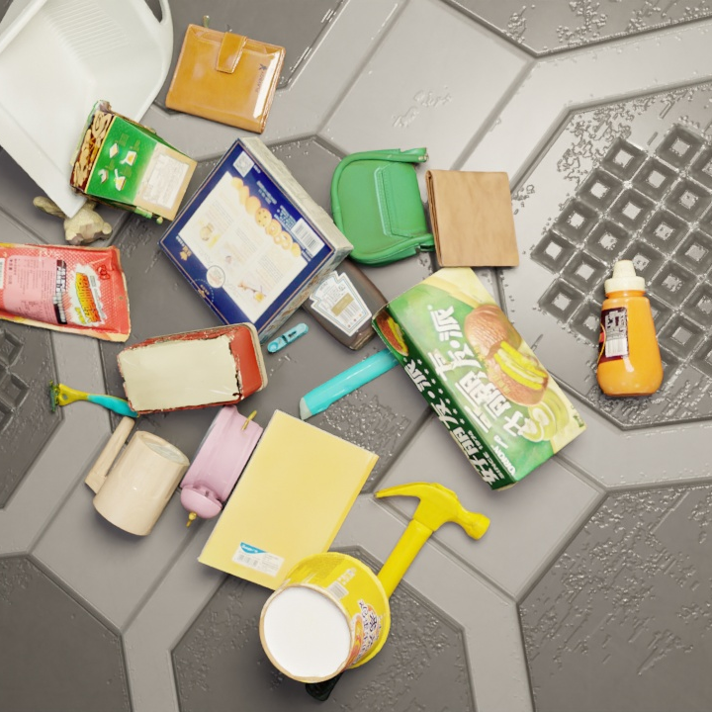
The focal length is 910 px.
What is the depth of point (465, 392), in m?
0.979
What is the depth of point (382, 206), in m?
1.021
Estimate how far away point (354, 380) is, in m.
1.091
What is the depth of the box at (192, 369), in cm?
108.8
